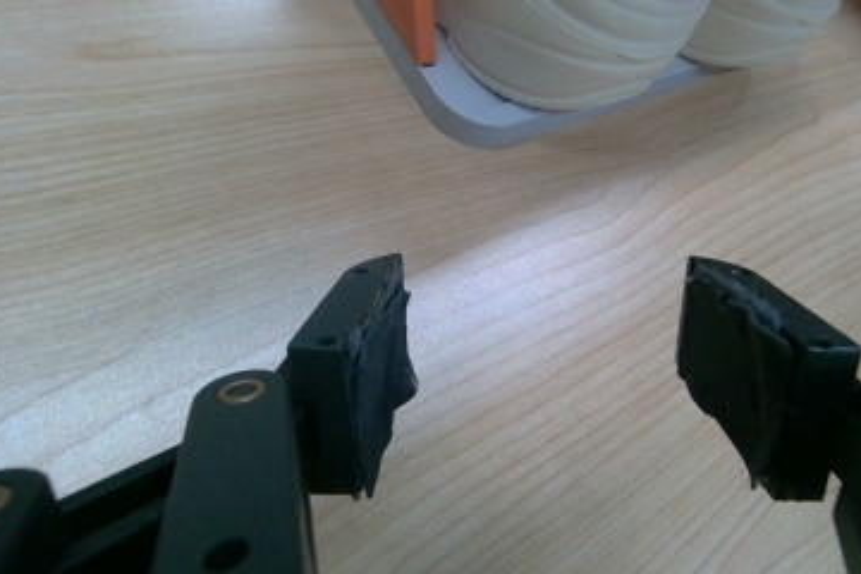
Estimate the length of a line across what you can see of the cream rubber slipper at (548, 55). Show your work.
Physical span ≈ 7.5 cm
Edge pixels: (455, 55), (675, 55)
Span in pixels = 675 - 455 = 220 px
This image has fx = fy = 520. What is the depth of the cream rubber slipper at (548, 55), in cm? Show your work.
Depth = focal length * physical span / span in pixels = 520 * 7.5 / 220 = 17.7 cm
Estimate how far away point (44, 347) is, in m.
0.120
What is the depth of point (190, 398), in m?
0.126
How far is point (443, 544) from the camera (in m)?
0.133
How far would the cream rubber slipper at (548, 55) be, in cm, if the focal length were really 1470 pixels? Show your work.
Depth = focal length * physical span / span in pixels = 1470 * 7.5 / 220 = 50.1 cm
